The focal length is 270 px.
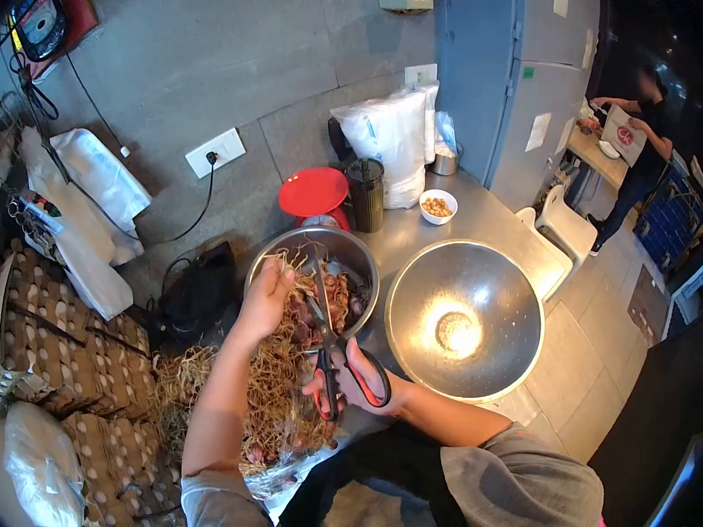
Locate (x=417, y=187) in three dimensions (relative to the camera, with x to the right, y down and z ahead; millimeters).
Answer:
(187, -214, 729)

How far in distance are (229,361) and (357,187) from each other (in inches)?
19.15

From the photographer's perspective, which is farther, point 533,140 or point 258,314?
point 533,140

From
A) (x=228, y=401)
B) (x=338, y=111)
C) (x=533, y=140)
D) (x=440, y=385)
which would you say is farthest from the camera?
(x=533, y=140)

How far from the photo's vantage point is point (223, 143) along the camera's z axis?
19.27 inches

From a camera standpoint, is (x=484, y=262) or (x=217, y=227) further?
(x=217, y=227)

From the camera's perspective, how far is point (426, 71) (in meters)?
0.609

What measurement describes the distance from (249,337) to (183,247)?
0.482 m

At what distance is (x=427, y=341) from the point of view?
0.572 metres

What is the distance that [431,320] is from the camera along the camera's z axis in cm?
59.9

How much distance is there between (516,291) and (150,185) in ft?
2.785

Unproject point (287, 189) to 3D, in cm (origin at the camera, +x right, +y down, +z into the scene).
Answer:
(-15.3, -18.0, 62.6)

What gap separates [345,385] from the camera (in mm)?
355

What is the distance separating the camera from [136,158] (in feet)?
1.287

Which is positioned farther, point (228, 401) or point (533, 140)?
point (533, 140)

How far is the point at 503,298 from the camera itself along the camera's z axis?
0.558 m

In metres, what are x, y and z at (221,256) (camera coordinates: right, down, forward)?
(-0.331, -0.020, 0.634)

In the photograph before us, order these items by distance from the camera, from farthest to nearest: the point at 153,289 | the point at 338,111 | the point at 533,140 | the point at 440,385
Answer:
the point at 533,140 → the point at 153,289 → the point at 338,111 → the point at 440,385

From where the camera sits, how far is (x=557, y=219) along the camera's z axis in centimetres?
126.7

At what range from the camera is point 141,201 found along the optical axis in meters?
0.389

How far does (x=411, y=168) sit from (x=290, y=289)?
19.32 inches

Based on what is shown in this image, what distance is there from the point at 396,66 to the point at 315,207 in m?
0.445

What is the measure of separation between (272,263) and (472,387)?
1.454 feet
